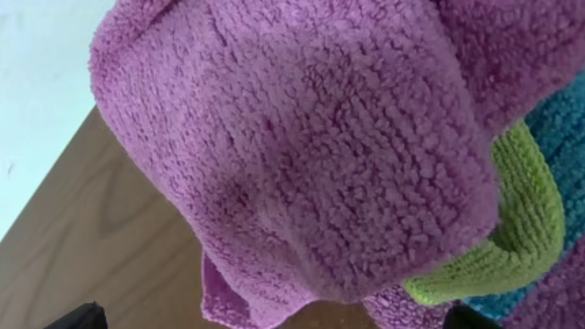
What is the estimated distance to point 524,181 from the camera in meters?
0.108

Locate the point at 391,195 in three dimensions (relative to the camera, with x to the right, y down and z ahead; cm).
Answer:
(1.8, 0.6, 8.3)

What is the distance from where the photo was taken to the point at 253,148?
10.5 cm

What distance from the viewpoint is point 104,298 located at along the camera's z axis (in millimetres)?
265

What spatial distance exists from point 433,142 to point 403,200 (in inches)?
0.46

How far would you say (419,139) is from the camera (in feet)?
0.264

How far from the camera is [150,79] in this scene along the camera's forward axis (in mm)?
145

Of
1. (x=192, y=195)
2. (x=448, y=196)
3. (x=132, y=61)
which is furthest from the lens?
(x=132, y=61)

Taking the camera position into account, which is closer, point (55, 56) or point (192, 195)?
point (192, 195)

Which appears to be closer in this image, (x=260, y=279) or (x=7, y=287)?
(x=260, y=279)

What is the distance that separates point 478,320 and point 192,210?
0.262 ft

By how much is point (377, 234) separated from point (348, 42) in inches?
1.49

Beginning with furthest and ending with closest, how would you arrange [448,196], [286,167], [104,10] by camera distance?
[104,10] → [286,167] → [448,196]

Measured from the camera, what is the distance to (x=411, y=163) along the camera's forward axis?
8.1 cm

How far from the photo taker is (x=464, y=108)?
0.267 feet

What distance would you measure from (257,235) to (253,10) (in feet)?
0.186

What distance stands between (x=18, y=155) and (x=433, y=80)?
1.264 ft

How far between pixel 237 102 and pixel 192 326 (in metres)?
0.143

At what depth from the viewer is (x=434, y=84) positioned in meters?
0.081

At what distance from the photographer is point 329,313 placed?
16.4cm

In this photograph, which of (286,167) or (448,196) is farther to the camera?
(286,167)

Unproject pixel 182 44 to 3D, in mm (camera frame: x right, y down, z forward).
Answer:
(-33, -36, 130)

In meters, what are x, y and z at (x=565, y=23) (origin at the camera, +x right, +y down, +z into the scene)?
(0.049, -0.026, 0.083)
